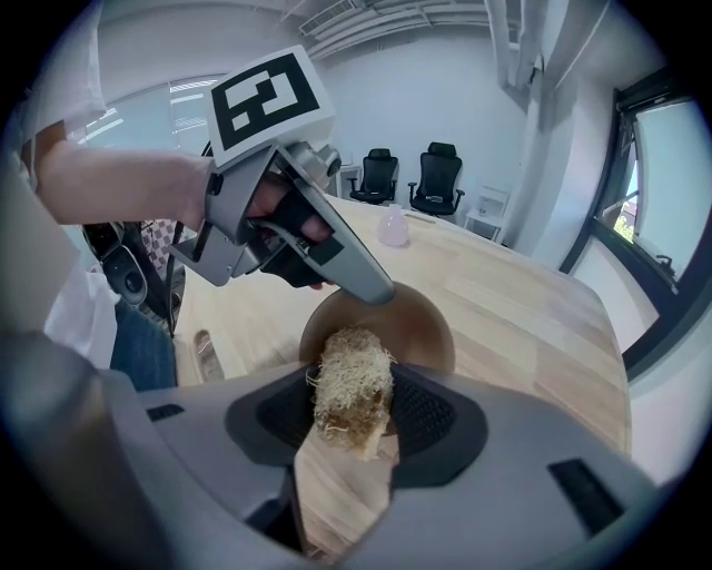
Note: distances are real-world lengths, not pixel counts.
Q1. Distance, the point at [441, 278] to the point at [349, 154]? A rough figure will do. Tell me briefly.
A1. Roughly 3011 millimeters in a straight line.

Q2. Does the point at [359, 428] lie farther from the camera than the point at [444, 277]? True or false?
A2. False

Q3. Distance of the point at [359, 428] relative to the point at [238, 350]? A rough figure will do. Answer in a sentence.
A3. My estimate is 199 millimeters.

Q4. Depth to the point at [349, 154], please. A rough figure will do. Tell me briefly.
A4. Close to 2414 millimeters.

